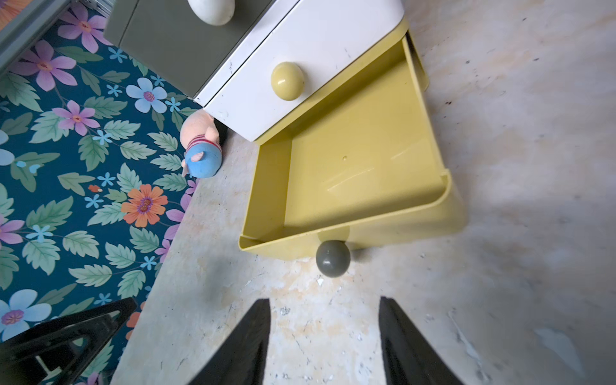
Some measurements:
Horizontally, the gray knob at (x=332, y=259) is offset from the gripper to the right.
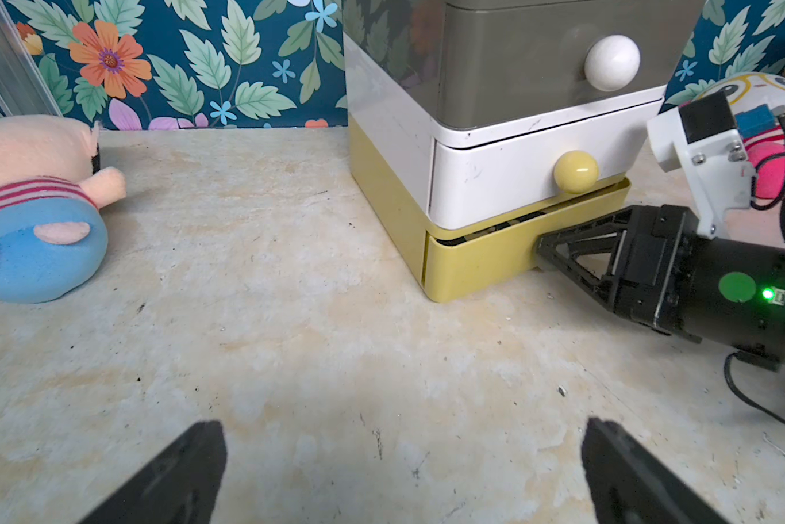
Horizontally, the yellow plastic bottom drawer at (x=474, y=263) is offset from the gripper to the right.
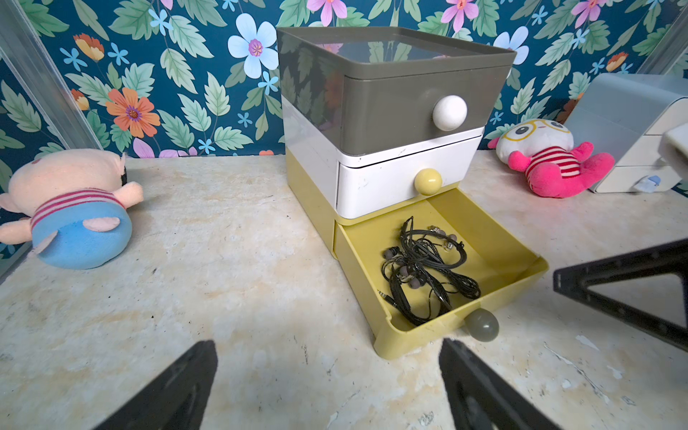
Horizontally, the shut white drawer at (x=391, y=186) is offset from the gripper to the right.
